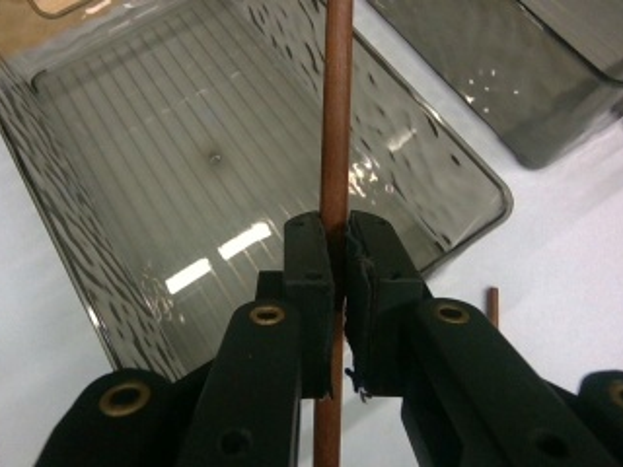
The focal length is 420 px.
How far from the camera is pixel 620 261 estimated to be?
23.2 cm

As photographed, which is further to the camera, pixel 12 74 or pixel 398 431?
pixel 12 74

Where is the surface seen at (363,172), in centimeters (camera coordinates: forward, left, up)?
(24.8, -3.0, 3.6)

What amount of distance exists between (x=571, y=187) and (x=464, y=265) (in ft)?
0.264

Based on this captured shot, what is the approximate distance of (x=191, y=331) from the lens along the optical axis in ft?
0.716

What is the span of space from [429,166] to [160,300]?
15.3 centimetres

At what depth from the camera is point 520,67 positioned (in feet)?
0.700

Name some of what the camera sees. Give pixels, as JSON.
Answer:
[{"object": "brown chopstick", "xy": [335, 107]}]

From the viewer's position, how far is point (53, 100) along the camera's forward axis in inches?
10.56

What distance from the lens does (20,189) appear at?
0.250 meters

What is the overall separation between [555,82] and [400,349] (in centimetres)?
18.0

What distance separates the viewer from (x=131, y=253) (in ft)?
0.762

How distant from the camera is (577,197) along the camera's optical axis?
0.802 feet

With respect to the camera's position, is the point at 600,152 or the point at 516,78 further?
the point at 600,152

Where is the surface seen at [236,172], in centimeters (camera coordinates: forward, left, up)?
(24.9, 4.5, 3.6)

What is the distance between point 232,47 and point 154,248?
14.5cm

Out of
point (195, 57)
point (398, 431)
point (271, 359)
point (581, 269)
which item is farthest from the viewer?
point (195, 57)

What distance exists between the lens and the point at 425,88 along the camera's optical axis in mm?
271
